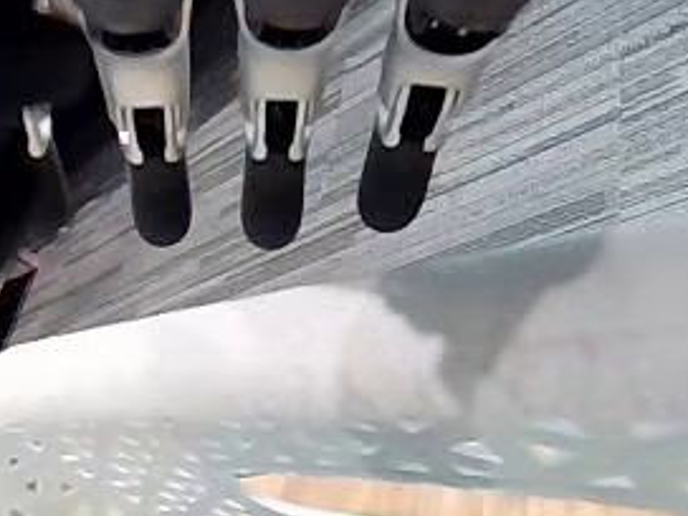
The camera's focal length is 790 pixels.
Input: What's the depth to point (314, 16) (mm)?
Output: The depth is 139 mm.
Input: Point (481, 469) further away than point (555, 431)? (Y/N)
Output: Y.
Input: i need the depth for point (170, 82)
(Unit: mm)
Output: The depth is 158 mm.
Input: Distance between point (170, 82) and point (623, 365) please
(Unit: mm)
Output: The distance is about 97 mm.
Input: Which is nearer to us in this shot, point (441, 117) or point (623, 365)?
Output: Point (623, 365) is closest.
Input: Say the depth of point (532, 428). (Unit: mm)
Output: About 139 mm.
